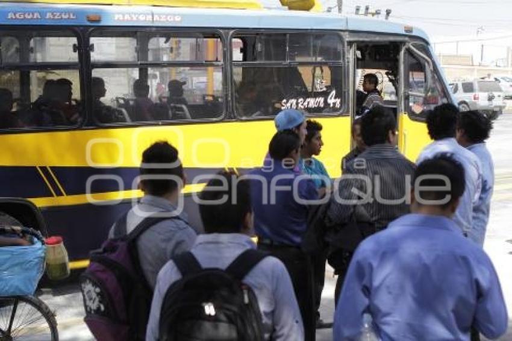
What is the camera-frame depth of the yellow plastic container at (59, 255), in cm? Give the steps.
Edge pixels: (56, 235), (58, 280)
Actual span across the line of sight ≈ 35.0 cm
Apparent span = sqrt((58 - 56)^2 + (280 - 235)^2) = 45 px
Focal length ≈ 650 px
Depth = focal length * actual span / apparent span = 650 * 35.0 / 45 = 505.6 cm
